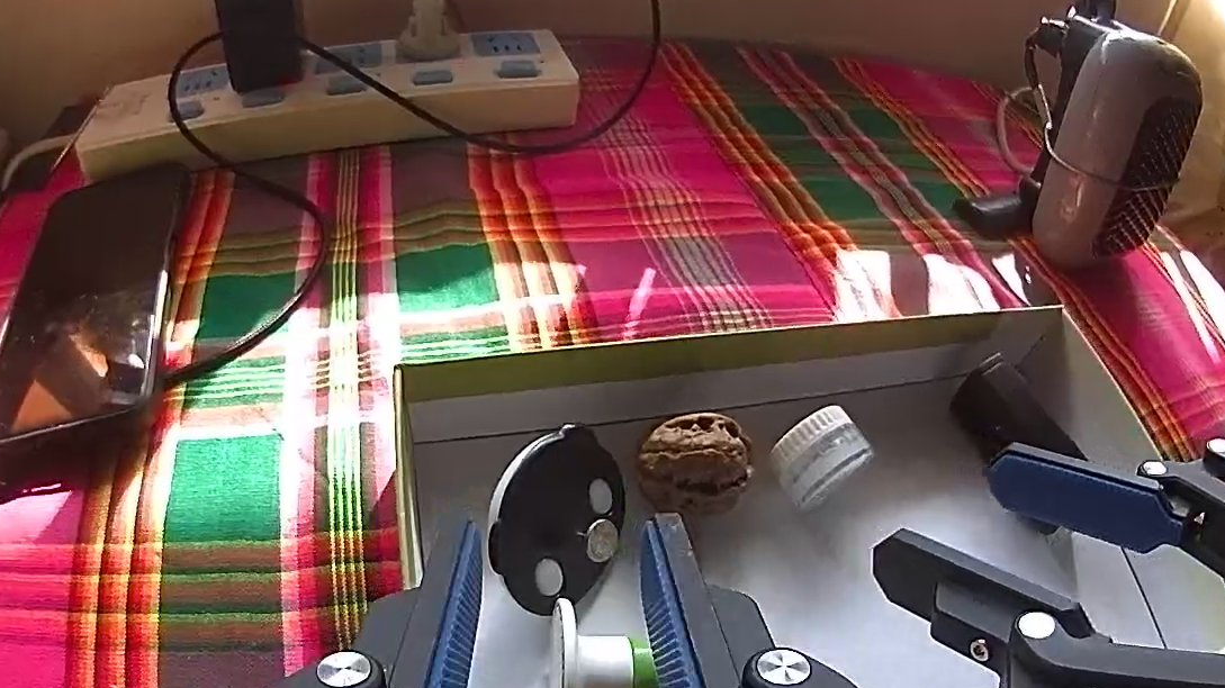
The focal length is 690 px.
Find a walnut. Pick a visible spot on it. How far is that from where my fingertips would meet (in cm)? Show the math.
Where the fingertips would meet: pixel (556, 539), depth: about 13.1 cm
Walnut: pixel (699, 455), depth: about 17.2 cm
Forward = object depth - fingertip depth = 17.2 - 13.1 = 4.1 cm
Right of the fingertips: about 3.6 cm
Down from the fingertips: about -1.0 cm
Total distance = sqrt(forward^2 + right^2 + down^2) = sqrt(4.1^2 + 3.6^2 + (-1.0)^2) = 5.5 cm
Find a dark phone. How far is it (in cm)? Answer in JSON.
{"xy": [80, 349], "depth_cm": 20.1}
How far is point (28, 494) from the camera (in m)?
0.173
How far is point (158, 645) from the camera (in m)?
0.152
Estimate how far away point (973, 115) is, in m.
0.421
